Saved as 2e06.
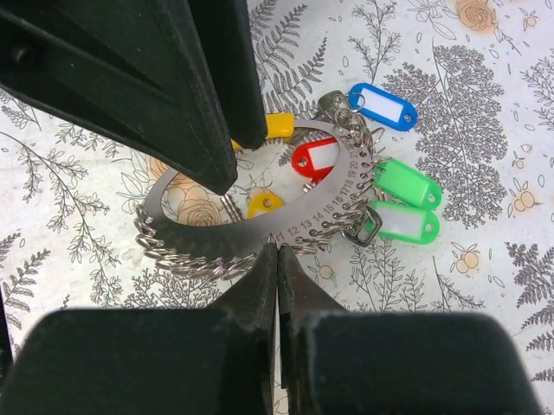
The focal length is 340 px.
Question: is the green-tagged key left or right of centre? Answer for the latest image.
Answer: Right.

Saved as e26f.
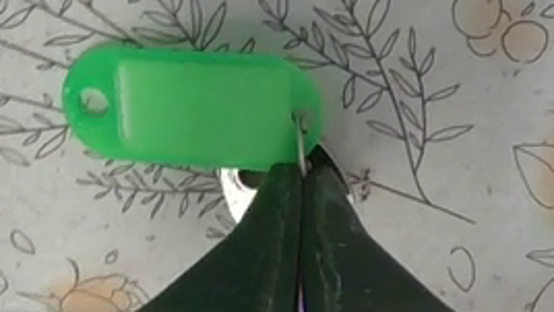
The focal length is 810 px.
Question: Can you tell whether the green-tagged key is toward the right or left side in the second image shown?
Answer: Left.

